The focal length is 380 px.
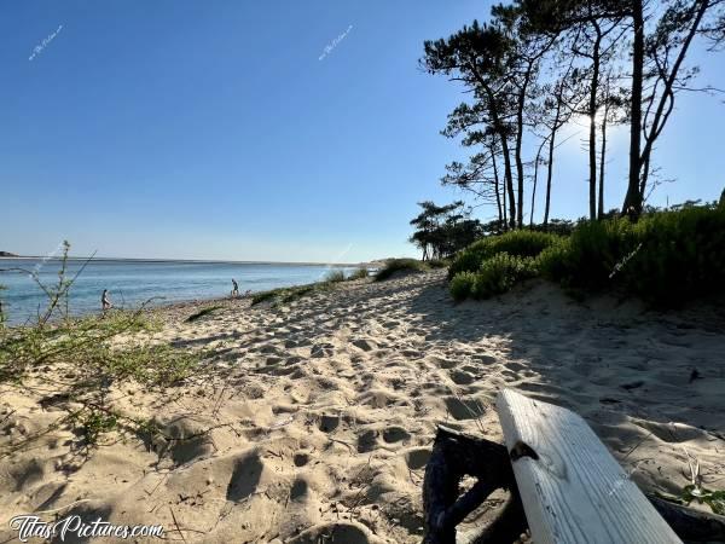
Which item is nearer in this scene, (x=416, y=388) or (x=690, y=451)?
(x=690, y=451)

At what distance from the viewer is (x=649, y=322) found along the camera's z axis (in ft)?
15.1

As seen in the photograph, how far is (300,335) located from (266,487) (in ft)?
12.2

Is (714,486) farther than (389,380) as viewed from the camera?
No

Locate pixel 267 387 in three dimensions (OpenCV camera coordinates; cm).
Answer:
(-85, 104, 343)

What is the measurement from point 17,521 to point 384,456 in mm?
1756

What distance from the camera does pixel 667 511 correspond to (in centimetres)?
115

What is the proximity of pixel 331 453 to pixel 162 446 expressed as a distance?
1055 mm

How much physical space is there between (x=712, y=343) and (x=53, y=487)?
5.35 metres

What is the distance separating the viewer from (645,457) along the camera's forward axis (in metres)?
2.02

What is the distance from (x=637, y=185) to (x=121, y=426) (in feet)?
39.0

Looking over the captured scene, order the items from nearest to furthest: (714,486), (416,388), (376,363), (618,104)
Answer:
1. (714,486)
2. (416,388)
3. (376,363)
4. (618,104)

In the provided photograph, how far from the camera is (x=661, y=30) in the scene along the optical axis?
11.8m

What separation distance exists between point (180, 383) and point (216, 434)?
1.02m

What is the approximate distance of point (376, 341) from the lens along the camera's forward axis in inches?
196

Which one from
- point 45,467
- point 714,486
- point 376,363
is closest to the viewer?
point 714,486

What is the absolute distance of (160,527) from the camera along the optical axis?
169 centimetres

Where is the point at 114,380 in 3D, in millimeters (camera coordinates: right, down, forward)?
(-1957, 852, 3006)

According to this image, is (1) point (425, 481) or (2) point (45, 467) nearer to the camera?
(1) point (425, 481)

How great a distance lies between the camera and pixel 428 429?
252 centimetres

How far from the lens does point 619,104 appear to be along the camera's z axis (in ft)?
49.2

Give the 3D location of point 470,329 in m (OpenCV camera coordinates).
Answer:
(1.53, 0.81, 5.41)

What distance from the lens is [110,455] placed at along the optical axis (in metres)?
2.21
